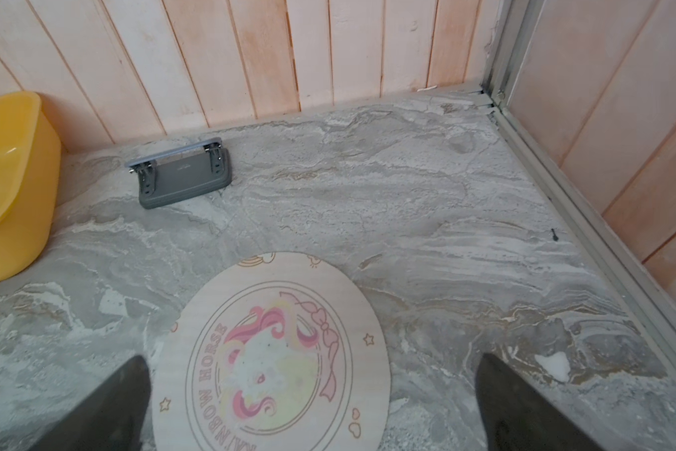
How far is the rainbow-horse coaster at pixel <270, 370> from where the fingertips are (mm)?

187 millimetres

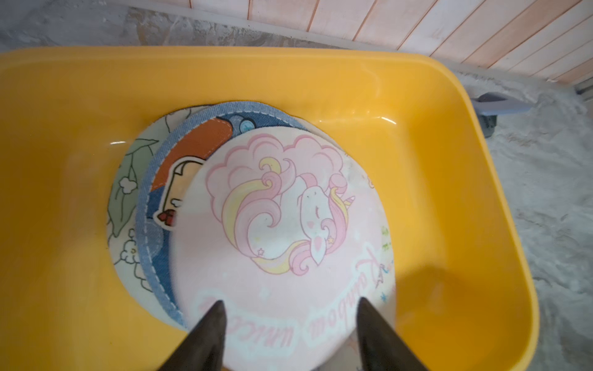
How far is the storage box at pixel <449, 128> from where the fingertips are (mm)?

213 millimetres

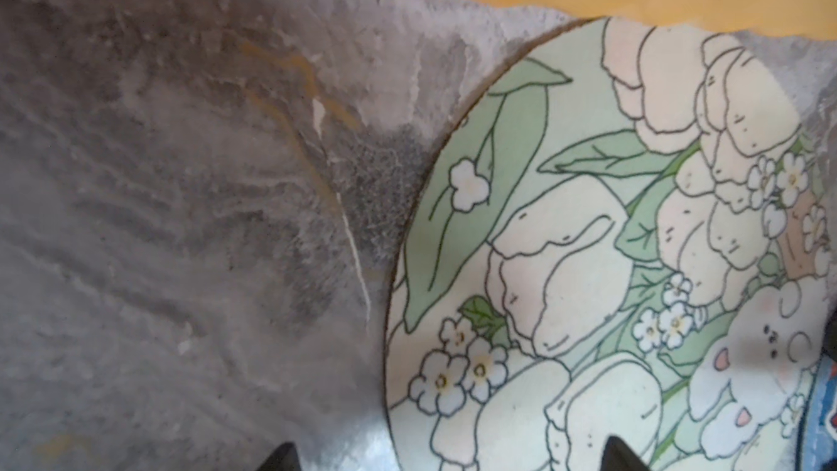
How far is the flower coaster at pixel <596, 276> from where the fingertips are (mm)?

62 millimetres

